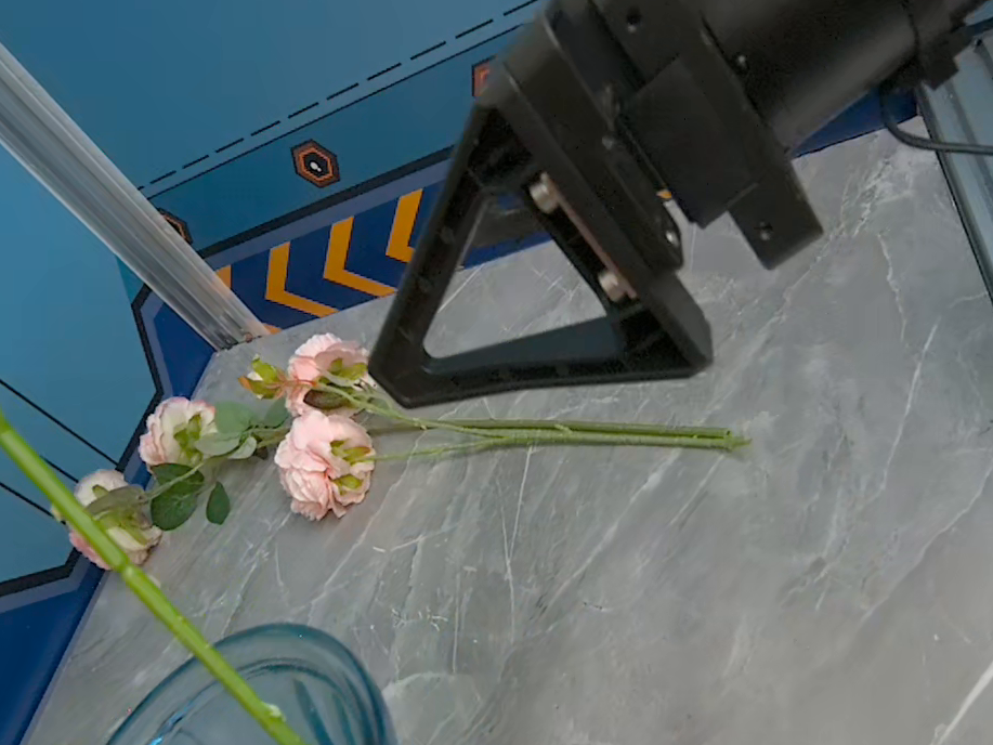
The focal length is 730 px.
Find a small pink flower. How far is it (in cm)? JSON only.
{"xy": [324, 457], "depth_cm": 52.2}
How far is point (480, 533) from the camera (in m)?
0.482
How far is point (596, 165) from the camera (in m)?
0.127
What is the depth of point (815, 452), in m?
0.412
